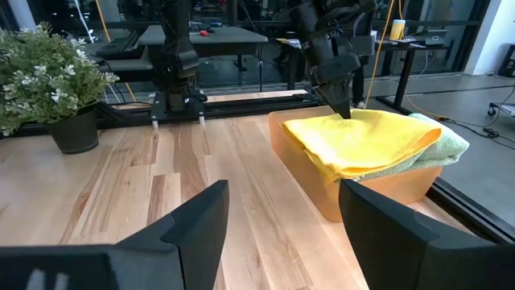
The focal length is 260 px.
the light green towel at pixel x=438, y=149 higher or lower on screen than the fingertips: higher
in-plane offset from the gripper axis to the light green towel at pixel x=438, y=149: 0.199 m right, 0.057 m down
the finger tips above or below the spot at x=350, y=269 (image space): above
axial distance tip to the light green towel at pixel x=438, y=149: 0.195 m
